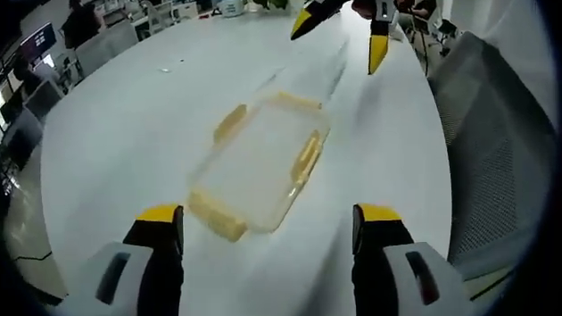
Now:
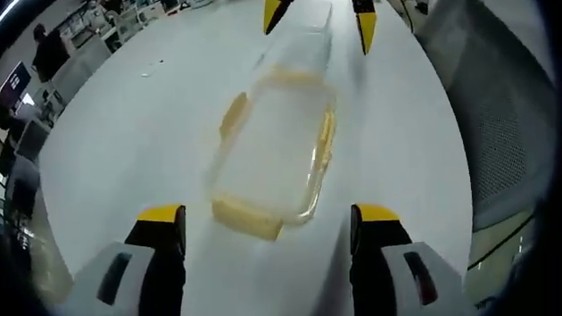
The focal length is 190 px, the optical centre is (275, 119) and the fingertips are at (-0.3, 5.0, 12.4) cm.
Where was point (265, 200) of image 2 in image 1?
[237, 205]
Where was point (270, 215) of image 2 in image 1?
[238, 219]
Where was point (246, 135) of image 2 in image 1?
[237, 143]
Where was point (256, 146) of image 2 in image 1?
[242, 155]
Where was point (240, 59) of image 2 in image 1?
[253, 74]
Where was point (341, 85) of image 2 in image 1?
[338, 115]
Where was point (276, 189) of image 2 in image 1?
[249, 197]
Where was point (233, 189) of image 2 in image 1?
[212, 190]
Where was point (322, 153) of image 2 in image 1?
[298, 174]
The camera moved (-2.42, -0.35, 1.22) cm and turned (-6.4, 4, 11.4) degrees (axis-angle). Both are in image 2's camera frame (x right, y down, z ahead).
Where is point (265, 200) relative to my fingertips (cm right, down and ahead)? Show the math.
In image 1: (237, 205)
Lens distortion: small
With the camera's turn undone = (237, 205) rotated by (6.4, -4, -11.4) degrees = (240, 188)
Parallax in x = 240 − 265 = -25 px
Pixels from centre = 240 − 275 = -35 px
Depth = (focal length × move right − pixels from centre × move ahead) / parallax = (190 × (-2.42) − (-35) × 1.22) / (-25) = (-459.8 − (-42.7)) / (-25) = -417.1 / (-25) = 16.7 cm
Right of the camera ≈ -1.0 cm
Down from the camera ≈ 7.7 cm
Offset = (right, down, depth) − fingertips = (-1.0, 7.7, 16.7) − (-0.3, 5.0, 12.4) = (-0.7, 2.7, 4.3) cm
Would closing now pinch that exact spot? no
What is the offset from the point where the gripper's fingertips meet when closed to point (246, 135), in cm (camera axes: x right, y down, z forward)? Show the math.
In image 1: (237, 143)
Lens distortion: small
With the camera's turn undone = (237, 143) rotated by (6.4, -4, -11.4) degrees = (227, 130)
Parallax in x = 227 − 246 = -19 px
Pixels from centre = 227 − 275 = -48 px
Depth = (focal length × move right − pixels from centre × move ahead) / parallax = (190 × (-2.42) − (-48) × 1.22) / (-19) = (-459.8 − (-58.56)) / (-19) = -401.24 / (-19) = 21.1 cm
Right of the camera = (x − centre x) × depth / focal length = (246 − 275) × 21.1 / 190 = -3.2 cm
Down from the camera = (y − centre y) × depth / focal length = (135 − 119) × 21.1 / 190 = 1.8 cm
Offset = (right, down, depth) − fingertips = (-3.2, 1.8, 21.1) − (-0.3, 5.0, 12.4) = (-2.9, -3.2, 8.7) cm
Would closing now pinch that exact spot? no
